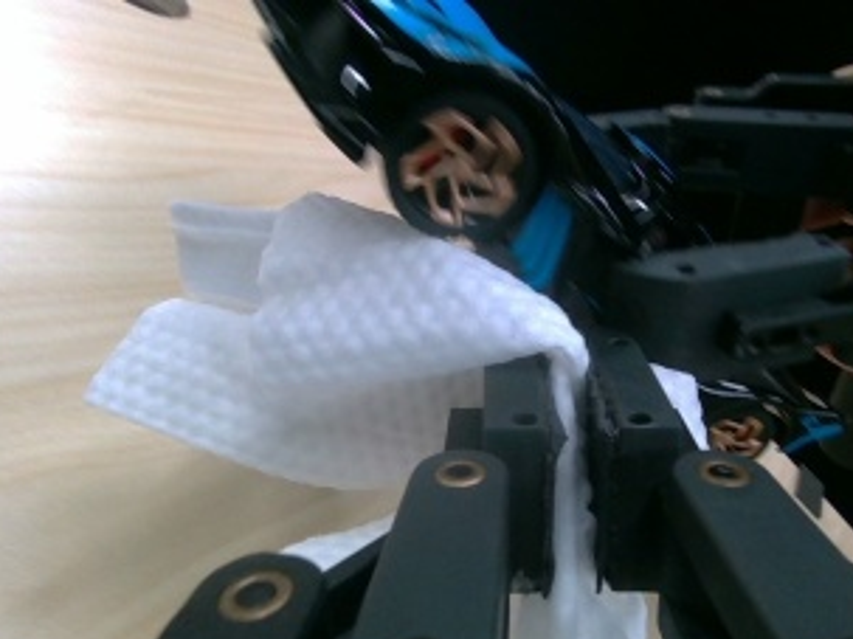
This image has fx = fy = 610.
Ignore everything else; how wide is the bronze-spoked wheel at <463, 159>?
About 23 millimetres

